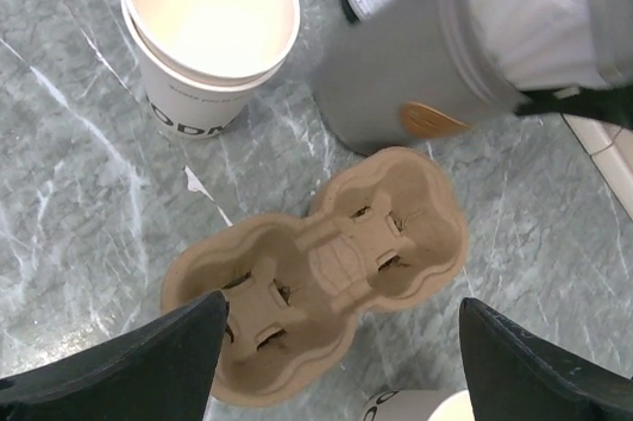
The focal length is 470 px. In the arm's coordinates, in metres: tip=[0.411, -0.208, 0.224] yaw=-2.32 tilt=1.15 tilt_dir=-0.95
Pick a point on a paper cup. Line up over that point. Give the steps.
Paper cup: pixel (219, 22)
Spot straight below the gripper: (241, 330)
Gap right in the image ≈ -0.039 m
Gap up in the image ≈ 0.149 m
Image right, in the arm's axes = (cos(yaw), sin(yaw)) = (cos(-2.32), sin(-2.32)) = (-0.681, -0.732)
Image up, in the arm's axes = (-sin(yaw), cos(yaw)) = (0.732, -0.681)
Move = gap right × image right + gap up × image up = -0.039 × (-0.681, -0.732) + 0.149 × (0.732, -0.681) = (0.136, -0.073) m
Goal = tip + move = (0.411, -0.208) + (0.136, -0.073) = (0.547, -0.281) m
Distance to move = √(0.136² + (-0.073)²) = 0.154 m
Lined up to begin with (within 0.02 m)? 0.154 ≥ 0.02, so no
